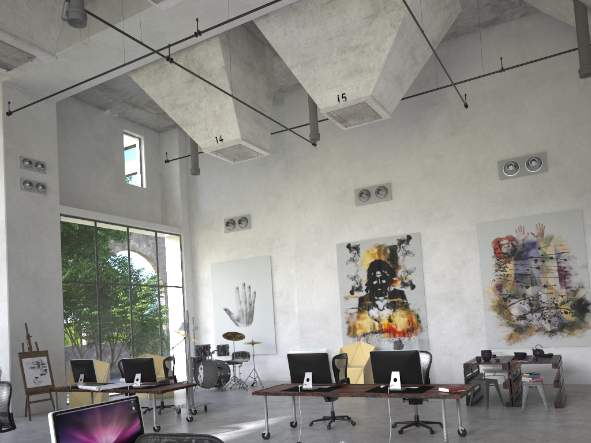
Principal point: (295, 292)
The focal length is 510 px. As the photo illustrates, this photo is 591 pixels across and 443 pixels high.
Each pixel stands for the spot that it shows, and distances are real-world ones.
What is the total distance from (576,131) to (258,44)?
7536 mm

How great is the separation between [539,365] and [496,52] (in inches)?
294

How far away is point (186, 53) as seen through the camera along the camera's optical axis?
11108 millimetres

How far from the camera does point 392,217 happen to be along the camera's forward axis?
13347mm

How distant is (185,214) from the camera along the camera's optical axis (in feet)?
56.1

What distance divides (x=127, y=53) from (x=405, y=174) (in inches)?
283

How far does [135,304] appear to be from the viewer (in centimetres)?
3399

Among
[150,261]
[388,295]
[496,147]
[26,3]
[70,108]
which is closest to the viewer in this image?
[26,3]

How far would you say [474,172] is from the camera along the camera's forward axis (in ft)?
40.5

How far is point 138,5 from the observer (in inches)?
382

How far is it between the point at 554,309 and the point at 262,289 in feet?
26.8

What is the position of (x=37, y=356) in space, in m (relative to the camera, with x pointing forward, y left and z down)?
(11.45, 5.82, 1.45)

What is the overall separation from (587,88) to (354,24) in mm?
5657

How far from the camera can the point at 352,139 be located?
14.0 meters

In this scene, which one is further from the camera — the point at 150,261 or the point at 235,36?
the point at 150,261

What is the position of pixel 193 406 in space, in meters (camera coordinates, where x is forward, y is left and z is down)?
(10.39, 2.09, 2.35)

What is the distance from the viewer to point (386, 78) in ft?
31.9

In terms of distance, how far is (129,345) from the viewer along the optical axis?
33.8 meters

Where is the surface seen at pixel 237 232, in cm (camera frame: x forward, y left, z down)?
(1636, 187, -193)

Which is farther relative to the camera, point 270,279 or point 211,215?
point 211,215

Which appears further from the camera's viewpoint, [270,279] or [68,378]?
[270,279]

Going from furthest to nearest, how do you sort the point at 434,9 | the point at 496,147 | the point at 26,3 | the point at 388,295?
the point at 388,295 → the point at 496,147 → the point at 434,9 → the point at 26,3

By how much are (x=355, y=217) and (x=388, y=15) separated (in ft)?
18.2
